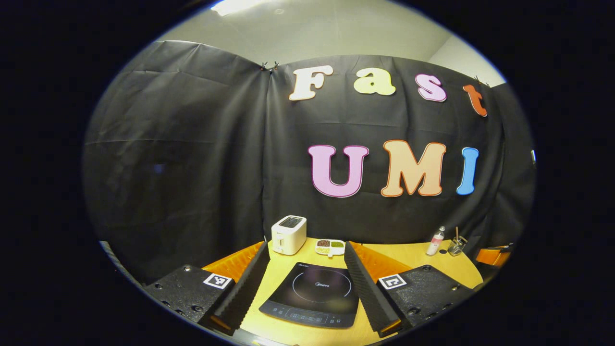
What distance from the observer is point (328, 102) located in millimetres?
762

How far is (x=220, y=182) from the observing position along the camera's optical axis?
63.3 centimetres

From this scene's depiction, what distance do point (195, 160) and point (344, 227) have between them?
30.63 inches

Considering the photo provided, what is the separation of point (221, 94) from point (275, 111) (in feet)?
1.23

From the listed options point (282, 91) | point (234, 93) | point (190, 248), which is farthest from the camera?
point (282, 91)

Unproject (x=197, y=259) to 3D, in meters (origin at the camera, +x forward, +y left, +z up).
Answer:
(0.460, 0.502, -0.420)

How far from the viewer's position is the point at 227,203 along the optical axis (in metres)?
0.67

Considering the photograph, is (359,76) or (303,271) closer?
(303,271)

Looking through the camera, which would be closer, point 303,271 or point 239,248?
point 303,271

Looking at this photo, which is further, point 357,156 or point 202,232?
point 357,156

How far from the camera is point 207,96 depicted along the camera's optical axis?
1.589 ft

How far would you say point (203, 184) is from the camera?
0.55 metres

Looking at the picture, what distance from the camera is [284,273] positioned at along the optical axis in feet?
1.60

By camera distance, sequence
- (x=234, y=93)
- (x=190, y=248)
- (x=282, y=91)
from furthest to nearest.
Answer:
(x=282, y=91) > (x=234, y=93) > (x=190, y=248)

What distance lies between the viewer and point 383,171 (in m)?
0.68

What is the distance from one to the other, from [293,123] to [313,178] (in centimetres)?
37.2

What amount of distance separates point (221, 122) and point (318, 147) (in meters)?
0.51

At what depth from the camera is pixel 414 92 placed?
0.60 m

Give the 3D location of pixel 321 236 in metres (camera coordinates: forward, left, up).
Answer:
(0.770, -0.066, -0.361)

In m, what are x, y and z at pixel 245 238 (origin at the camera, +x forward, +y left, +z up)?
(0.782, 0.372, -0.409)

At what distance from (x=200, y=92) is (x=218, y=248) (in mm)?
829

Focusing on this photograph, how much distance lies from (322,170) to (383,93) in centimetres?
61.5

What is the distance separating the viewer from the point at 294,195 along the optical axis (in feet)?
2.67
